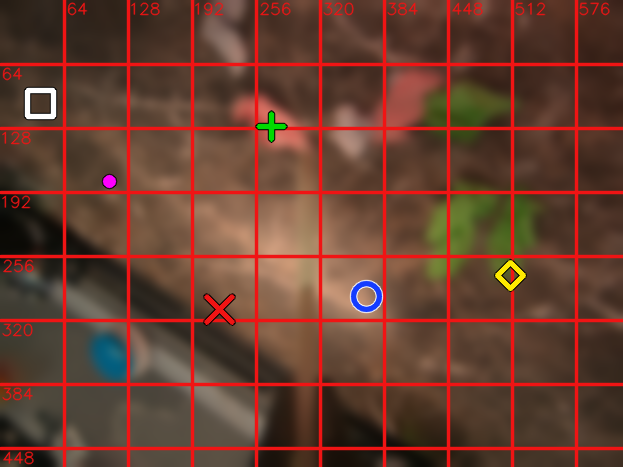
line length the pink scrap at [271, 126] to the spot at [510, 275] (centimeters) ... 24.8
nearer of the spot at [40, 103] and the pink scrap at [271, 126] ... pink scrap at [271, 126]
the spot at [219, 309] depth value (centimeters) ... 33.6
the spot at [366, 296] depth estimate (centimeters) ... 28.2
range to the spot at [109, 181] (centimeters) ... 34.4
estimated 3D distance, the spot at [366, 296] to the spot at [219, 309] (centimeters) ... 18.9
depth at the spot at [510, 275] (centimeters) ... 22.6
